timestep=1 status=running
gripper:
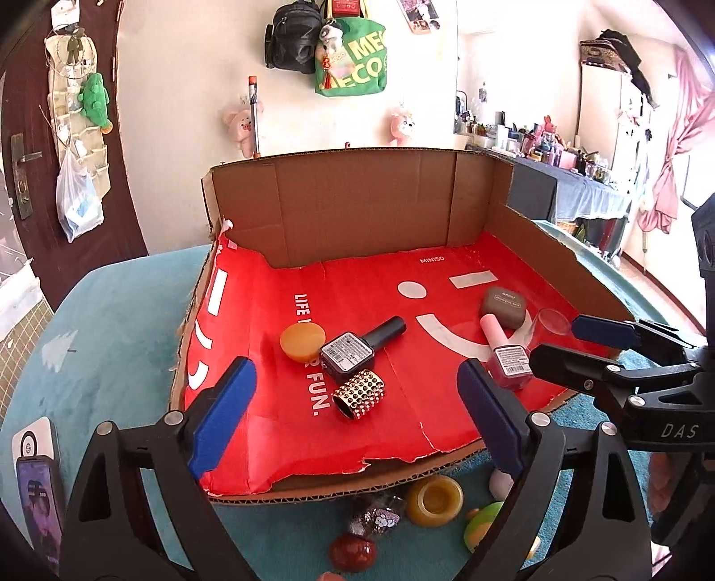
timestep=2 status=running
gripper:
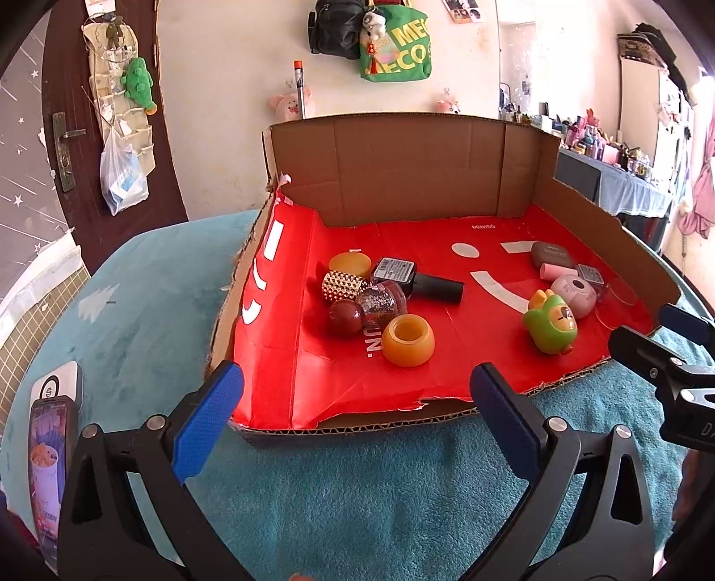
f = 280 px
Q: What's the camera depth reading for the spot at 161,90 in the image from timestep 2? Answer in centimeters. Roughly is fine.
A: 83 cm.
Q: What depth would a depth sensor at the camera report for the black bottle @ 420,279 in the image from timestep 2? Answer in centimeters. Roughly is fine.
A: 22 cm.
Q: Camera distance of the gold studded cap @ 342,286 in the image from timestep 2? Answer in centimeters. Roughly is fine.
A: 21 cm.
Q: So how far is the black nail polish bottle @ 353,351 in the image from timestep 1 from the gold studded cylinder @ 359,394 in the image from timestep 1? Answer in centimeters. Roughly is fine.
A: 4 cm.
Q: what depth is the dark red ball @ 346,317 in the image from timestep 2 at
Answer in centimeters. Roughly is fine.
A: 19 cm.
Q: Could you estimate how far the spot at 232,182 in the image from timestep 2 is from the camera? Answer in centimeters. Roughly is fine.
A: 123 cm.
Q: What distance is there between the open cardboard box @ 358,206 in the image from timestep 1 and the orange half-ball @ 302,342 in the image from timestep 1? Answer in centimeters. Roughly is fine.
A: 17 cm.
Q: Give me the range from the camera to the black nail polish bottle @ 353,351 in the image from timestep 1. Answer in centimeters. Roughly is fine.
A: 20 cm.
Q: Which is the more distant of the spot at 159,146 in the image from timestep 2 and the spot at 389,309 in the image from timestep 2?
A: The spot at 159,146 in the image from timestep 2.
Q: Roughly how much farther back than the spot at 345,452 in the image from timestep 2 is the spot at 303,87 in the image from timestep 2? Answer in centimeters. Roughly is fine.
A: 80 cm.
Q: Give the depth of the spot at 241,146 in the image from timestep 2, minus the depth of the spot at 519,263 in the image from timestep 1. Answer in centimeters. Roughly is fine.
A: 82 cm.
